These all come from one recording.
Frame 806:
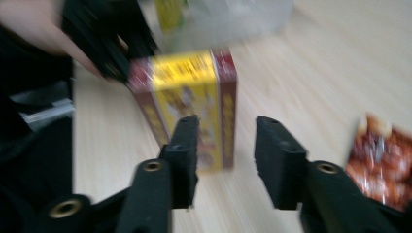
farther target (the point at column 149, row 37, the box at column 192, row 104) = The point at column 149, row 37.
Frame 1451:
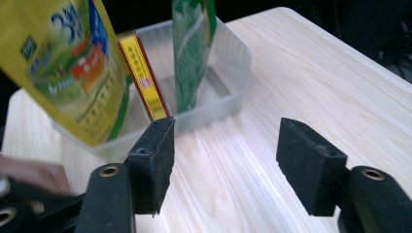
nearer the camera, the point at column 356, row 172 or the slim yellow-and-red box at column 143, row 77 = The point at column 356, row 172.
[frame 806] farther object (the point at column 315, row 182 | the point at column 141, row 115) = The point at column 141, row 115.
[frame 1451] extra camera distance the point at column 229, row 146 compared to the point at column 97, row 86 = 52 millimetres.
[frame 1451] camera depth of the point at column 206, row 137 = 294 millimetres.
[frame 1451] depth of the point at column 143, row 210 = 74 millimetres.
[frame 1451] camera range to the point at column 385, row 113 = 297 millimetres.
